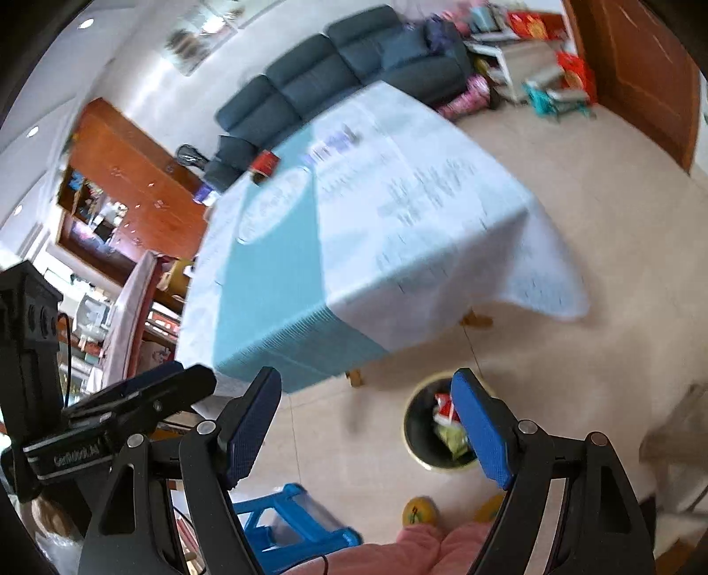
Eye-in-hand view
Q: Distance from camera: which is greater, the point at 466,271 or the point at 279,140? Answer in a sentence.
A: I'd go with the point at 279,140.
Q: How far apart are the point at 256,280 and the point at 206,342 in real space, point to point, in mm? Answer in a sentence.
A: That's roughly 148 mm.
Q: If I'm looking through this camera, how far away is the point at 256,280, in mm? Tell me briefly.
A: 403 mm or so.
